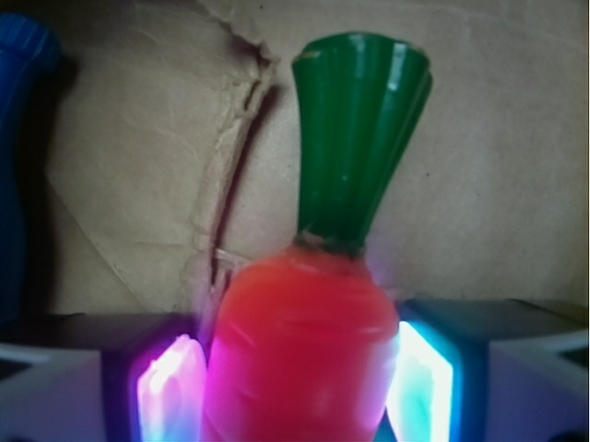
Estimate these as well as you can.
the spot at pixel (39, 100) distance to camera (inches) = 2.6
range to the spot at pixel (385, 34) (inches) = 2.5
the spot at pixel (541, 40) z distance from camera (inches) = 2.4
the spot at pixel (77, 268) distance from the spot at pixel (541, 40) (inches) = 4.6
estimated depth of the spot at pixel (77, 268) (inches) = 2.6
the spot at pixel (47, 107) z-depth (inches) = 2.6
